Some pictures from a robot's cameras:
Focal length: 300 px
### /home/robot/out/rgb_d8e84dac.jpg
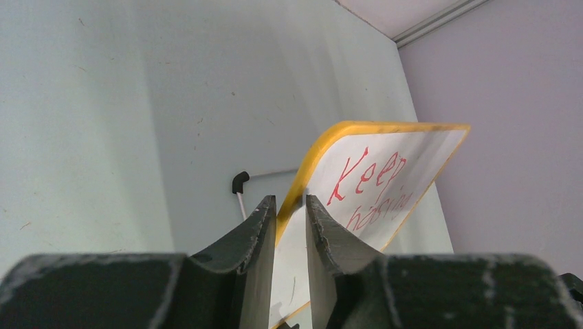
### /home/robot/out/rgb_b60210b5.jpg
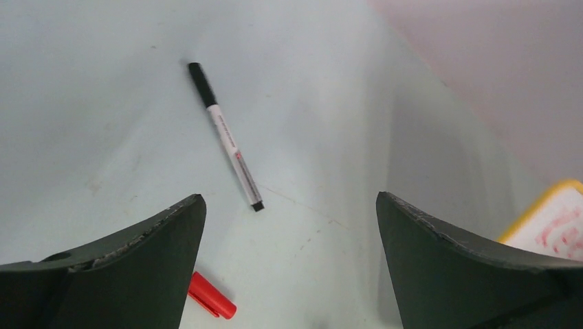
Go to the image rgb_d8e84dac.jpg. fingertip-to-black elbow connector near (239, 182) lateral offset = 2.1 inches left
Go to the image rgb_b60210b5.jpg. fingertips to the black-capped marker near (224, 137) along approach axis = 4.1 inches
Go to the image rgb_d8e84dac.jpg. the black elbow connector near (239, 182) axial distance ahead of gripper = 4.0 inches
